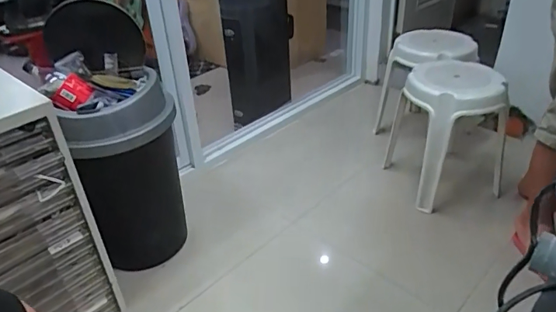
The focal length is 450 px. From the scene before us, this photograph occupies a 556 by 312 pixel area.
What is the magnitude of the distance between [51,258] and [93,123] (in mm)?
351

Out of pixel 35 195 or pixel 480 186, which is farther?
pixel 480 186

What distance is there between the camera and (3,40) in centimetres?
164.6

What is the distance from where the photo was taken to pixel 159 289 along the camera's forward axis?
4.565 ft

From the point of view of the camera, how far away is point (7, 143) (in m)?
0.914

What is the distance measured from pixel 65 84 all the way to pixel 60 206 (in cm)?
37.3

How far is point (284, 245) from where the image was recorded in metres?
1.581

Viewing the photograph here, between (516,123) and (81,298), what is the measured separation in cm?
192.1

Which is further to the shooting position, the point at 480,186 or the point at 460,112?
the point at 480,186

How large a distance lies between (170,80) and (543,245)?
1.718m

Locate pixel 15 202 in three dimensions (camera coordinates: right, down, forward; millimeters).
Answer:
(-574, 101, 977)

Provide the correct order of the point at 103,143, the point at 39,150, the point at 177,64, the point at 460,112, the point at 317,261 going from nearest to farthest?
the point at 39,150 < the point at 103,143 < the point at 460,112 < the point at 317,261 < the point at 177,64

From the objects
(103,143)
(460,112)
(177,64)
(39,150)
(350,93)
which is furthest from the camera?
(350,93)

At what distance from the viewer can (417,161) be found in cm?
156.4

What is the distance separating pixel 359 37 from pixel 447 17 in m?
0.716

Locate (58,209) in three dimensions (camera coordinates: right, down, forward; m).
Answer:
(-0.515, 0.127, 1.048)

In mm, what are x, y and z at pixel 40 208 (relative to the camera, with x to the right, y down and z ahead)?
(-541, 120, 1017)

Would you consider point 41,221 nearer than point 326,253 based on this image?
Yes

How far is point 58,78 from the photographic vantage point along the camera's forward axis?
1.244 m

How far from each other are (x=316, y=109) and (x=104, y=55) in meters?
1.137

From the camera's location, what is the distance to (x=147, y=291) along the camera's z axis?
138.3 centimetres

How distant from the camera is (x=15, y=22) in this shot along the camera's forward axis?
159.0 centimetres

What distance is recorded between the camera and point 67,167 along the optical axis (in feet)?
3.368
